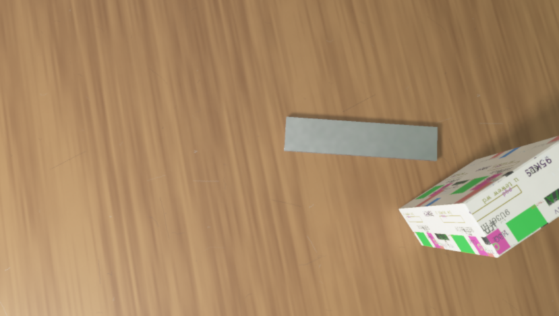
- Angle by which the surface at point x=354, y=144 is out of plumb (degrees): 90
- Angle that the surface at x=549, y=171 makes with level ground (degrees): 0
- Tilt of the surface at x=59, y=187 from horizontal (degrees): 0
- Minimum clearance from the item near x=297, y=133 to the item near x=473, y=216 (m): 0.014
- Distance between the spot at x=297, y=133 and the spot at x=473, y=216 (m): 0.137
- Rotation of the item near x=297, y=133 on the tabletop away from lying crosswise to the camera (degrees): 4
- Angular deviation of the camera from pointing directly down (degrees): 8
